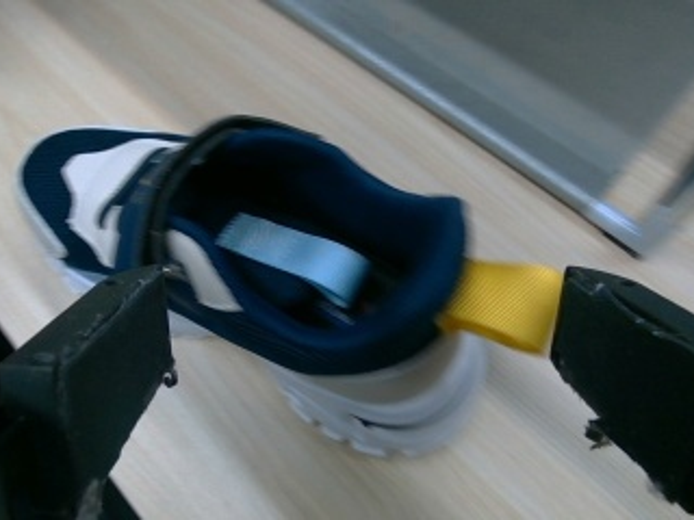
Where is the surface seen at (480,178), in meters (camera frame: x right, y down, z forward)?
(0.072, -0.044, 0.261)

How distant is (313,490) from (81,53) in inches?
11.43

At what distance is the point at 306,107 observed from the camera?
27.7 cm

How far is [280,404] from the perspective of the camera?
206 millimetres

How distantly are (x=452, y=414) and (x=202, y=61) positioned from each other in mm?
248

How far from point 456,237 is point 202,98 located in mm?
206

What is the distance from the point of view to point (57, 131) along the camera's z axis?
0.855 ft

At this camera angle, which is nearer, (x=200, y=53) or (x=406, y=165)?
(x=406, y=165)

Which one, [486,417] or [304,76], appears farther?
[304,76]

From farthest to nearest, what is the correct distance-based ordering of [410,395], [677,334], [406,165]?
[406,165] > [410,395] > [677,334]

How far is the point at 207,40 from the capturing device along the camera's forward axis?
0.974ft

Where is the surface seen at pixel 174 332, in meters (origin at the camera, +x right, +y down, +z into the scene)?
(-0.079, 0.033, 0.212)

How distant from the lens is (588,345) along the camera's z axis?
8.9 cm

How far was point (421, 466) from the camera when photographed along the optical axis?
0.199 metres

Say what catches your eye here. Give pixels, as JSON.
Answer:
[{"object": "sneaker", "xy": [296, 293]}]

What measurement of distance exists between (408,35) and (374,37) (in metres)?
0.022

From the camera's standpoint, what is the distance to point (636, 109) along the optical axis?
28.2 cm

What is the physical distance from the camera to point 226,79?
28.4cm
